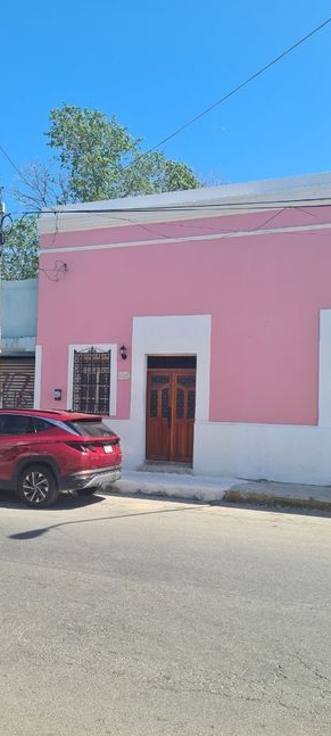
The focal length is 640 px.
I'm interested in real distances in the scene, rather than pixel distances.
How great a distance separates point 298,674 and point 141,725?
1.14 m

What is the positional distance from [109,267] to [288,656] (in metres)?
11.6

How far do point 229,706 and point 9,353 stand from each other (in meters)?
13.9

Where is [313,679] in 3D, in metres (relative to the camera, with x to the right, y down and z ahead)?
(0.89, 1.88, 3.84)

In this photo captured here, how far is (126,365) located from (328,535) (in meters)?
7.10

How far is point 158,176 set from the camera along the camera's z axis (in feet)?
88.4

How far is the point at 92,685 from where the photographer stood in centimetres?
369

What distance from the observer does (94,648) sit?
4226mm

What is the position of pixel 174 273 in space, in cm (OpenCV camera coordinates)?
(20, -209, 1412)

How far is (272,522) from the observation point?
9.42 m

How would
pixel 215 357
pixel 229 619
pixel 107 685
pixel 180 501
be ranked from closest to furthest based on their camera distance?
1. pixel 107 685
2. pixel 229 619
3. pixel 180 501
4. pixel 215 357

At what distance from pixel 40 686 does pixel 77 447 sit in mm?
6231

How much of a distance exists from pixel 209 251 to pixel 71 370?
425 centimetres

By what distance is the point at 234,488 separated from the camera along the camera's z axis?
1163 cm

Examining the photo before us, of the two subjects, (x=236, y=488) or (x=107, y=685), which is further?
(x=236, y=488)

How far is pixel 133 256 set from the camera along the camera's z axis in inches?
574

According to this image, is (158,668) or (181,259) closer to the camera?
(158,668)

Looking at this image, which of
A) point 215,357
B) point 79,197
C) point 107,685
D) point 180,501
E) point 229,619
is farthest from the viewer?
point 79,197

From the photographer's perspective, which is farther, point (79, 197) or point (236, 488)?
point (79, 197)

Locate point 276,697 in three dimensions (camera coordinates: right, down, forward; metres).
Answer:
(0.63, 1.87, 3.61)

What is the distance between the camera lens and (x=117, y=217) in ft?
48.3

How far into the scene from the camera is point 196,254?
13.9 m

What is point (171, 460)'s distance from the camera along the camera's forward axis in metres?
14.4
